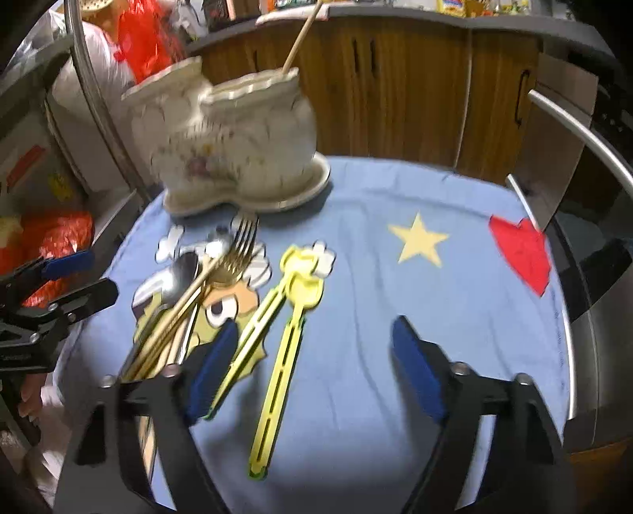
which farther the surface at (327,235) or the surface at (267,445): the surface at (327,235)
depth to the surface at (343,155): 1.04 m
the surface at (326,139) depth (from camera): 1.00 m
estimated depth of the surface at (287,215): 0.22 m
